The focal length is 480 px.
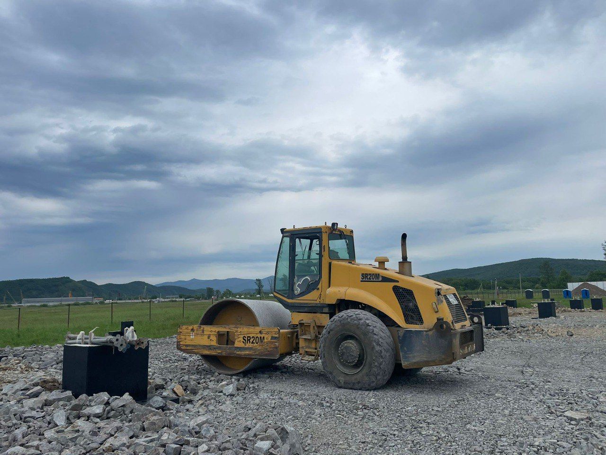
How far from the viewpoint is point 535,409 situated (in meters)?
6.89

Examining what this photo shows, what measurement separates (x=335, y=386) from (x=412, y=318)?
5.86 ft

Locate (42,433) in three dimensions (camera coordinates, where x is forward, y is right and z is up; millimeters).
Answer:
(5730, -3099, -2446)

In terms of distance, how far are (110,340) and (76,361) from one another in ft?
1.77

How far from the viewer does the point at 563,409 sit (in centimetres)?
686

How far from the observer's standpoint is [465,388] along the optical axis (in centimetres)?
833

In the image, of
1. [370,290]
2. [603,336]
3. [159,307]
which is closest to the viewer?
[370,290]

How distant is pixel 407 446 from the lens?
18.4 feet

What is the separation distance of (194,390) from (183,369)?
2289 mm

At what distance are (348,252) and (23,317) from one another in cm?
3599

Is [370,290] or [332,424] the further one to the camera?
[370,290]

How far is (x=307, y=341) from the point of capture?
9.13 metres

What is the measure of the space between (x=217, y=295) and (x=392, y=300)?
45.7m

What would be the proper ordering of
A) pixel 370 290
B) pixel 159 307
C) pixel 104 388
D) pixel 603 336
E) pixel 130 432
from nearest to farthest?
pixel 130 432, pixel 104 388, pixel 370 290, pixel 603 336, pixel 159 307

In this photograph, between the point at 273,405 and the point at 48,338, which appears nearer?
the point at 273,405

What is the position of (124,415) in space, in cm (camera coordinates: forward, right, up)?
(638, -237, -249)

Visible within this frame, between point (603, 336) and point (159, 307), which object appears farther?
point (159, 307)

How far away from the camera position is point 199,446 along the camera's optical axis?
529 centimetres

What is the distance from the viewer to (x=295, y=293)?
9539 millimetres

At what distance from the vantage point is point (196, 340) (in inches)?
389

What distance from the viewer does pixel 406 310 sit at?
835cm

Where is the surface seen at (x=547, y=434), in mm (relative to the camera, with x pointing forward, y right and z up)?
(5820, 2947, -2501)

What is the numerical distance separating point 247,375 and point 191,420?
319cm
